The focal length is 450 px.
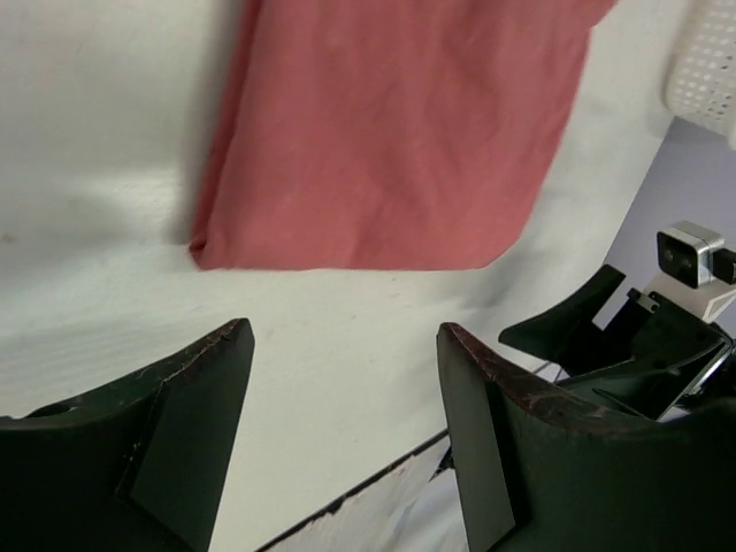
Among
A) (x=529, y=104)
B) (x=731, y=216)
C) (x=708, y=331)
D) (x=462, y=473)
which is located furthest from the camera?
(x=731, y=216)

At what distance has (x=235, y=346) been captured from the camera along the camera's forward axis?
13.1cm

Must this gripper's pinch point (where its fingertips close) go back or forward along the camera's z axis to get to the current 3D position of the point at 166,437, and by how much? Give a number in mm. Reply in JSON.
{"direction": "back", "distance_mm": 63}

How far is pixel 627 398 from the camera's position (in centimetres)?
33.5

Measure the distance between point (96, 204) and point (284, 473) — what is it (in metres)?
0.237

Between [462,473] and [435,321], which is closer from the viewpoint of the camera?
[462,473]

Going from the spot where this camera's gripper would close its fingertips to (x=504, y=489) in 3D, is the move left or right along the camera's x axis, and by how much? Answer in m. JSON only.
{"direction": "right", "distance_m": 0.031}

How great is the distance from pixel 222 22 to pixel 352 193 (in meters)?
0.092

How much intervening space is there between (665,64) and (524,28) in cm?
38.1

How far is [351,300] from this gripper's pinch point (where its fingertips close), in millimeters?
132

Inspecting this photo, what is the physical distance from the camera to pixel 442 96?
0.731ft

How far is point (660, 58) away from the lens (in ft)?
1.564

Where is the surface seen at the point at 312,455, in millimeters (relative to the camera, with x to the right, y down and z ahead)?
(-35, 131, 337)

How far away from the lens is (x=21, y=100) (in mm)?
125

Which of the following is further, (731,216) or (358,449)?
(731,216)

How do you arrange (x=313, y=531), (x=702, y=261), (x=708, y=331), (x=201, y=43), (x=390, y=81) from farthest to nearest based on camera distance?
1. (x=313, y=531)
2. (x=702, y=261)
3. (x=708, y=331)
4. (x=390, y=81)
5. (x=201, y=43)

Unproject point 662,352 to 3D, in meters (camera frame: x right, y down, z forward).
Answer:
(0.219, 0.052, 0.322)

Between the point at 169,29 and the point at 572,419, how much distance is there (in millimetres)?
156

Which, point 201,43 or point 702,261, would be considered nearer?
point 201,43

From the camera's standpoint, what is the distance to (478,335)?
47.1cm

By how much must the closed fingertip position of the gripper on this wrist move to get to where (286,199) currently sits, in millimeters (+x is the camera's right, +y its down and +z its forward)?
(-24, -50, 35)

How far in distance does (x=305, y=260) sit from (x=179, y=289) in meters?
0.057

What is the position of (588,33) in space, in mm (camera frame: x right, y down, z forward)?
(147, -158, 287)

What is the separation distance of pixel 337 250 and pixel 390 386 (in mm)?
184

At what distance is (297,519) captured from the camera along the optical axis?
1.207ft

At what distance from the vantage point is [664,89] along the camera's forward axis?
1.747 ft

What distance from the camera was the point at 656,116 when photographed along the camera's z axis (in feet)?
1.848
